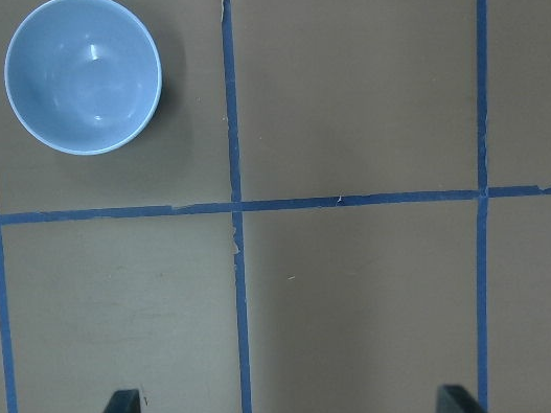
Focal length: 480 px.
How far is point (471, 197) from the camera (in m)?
0.476
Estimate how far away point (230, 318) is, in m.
0.490
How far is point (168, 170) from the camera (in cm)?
47.7
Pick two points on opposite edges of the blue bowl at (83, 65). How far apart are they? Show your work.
True size ≈ 13.3 cm
Opposite edges: (4, 74), (160, 74)
Size in the image = 160 − 4 = 156 px
